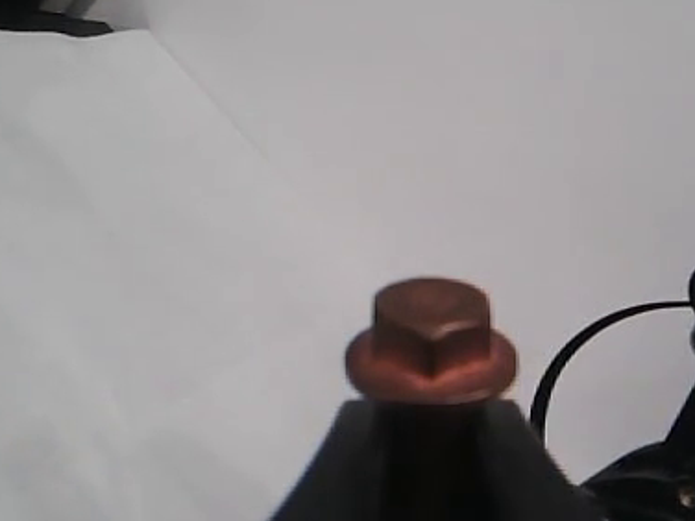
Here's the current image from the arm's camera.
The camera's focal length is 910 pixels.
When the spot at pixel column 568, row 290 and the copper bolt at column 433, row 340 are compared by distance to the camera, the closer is the copper bolt at column 433, row 340.
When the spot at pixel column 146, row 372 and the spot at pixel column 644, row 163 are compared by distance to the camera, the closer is the spot at pixel column 146, row 372.
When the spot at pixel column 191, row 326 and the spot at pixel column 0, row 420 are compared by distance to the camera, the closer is the spot at pixel column 0, row 420.
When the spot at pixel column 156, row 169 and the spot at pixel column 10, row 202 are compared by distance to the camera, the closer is the spot at pixel column 10, row 202.
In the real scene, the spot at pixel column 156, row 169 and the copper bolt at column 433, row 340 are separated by 596 millimeters, point to point.
